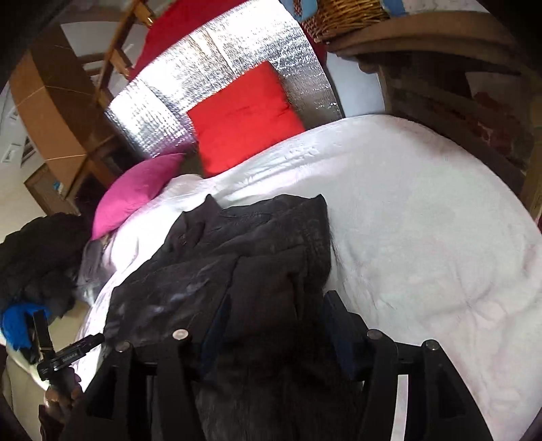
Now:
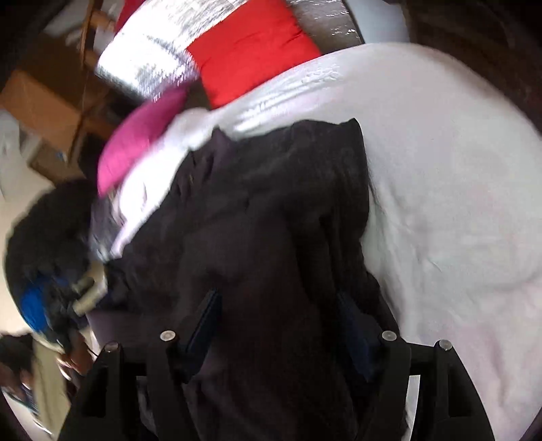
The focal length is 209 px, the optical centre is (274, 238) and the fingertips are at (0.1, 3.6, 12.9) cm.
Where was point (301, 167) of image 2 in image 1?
[277, 232]
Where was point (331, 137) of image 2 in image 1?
[301, 210]
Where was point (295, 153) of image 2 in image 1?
[274, 222]
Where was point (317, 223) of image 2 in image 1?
[288, 278]
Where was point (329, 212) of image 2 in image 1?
[299, 270]
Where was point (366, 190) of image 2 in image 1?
[329, 251]
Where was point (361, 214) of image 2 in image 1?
[323, 270]
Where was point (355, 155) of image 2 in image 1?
[319, 224]
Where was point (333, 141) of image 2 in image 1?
[303, 213]
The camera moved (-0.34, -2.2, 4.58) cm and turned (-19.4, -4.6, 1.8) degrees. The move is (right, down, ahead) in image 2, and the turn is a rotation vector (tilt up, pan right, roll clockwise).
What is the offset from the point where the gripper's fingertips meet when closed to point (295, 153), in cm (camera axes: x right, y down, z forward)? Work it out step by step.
In image 1: (274, 222)
Lens distortion: small
Corrected for the turn = (274, 222) rotated by (19.4, 4.6, -1.8) degrees = (290, 145)
Disparity in y = 145 − 153 = -8 px, too small to triangulate
Depth by eye ≈ 20.0 cm
Right of the camera ≈ 2.2 cm
Down from the camera ≈ -8.7 cm
Offset = (right, down, depth) − fingertips = (2.2, -8.7, 20.0) − (0.1, 3.6, 12.9) = (2.1, -12.3, 7.1) cm
Between the fingers? no
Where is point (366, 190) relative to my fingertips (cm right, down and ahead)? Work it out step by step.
In image 1: (329, 251)
Lens distortion: too large to triangulate
Depth by eye ≈ 16.4 cm
Right of the camera ≈ 8.0 cm
Down from the camera ≈ -4.1 cm
Offset = (right, down, depth) − fingertips = (8.0, -4.1, 16.4) − (0.1, 3.6, 12.9) = (7.9, -7.7, 3.5) cm
Between the fingers? no
